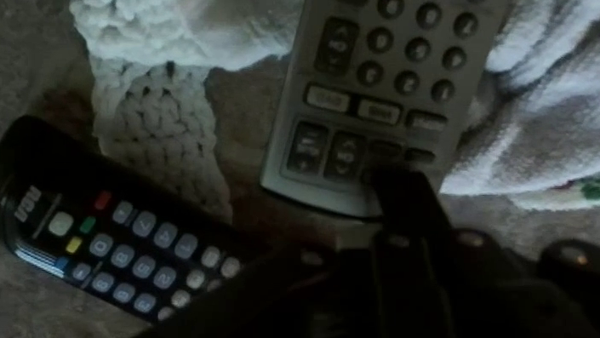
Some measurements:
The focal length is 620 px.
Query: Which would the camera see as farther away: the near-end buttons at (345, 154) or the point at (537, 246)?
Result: The point at (537, 246).
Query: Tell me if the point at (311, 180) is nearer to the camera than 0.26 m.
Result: Yep.
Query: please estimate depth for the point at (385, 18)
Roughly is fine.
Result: 0.15 m.
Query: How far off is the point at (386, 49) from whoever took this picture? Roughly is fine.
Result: 0.15 m.
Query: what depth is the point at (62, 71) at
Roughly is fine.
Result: 0.22 m.
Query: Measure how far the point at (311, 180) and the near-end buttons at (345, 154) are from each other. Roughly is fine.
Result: 0.01 m.
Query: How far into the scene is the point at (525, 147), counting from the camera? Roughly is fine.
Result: 0.19 m.
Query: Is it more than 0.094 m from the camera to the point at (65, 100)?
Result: Yep.
